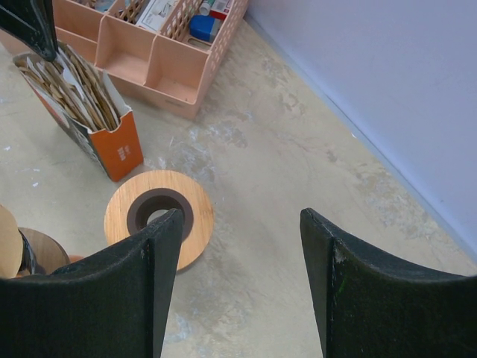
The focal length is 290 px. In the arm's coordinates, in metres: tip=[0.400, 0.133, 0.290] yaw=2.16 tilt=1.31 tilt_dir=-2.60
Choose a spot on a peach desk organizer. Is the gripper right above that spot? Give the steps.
Peach desk organizer: pixel (156, 68)
Where the gripper would land: (206, 273)
Offset right in the image ≈ -0.097 m
Offset up in the image ≈ 0.309 m
Image right, in the arm's axes = (cos(yaw), sin(yaw)) = (cos(2.16), sin(2.16)) = (-0.556, 0.831)
Image up, in the arm's axes = (-sin(yaw), cos(yaw)) = (-0.831, -0.556)
Move = offset right · image right + offset up · image up = -0.097 · (-0.556, 0.831) + 0.309 · (-0.831, -0.556) = (-0.203, -0.252) m
Goal = tip + move = (0.400, 0.133) + (-0.203, -0.252) = (0.197, -0.119) m
Distance to move = √((-0.203)² + (-0.252)²) = 0.324 m
Lined up (within 0.02 m)? 0.324 ≥ 0.02, so no
